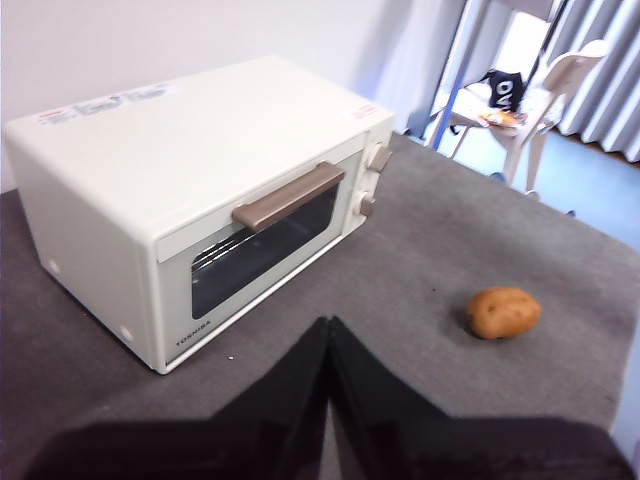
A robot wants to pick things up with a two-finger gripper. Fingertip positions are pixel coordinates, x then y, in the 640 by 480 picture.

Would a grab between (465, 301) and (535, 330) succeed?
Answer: Yes

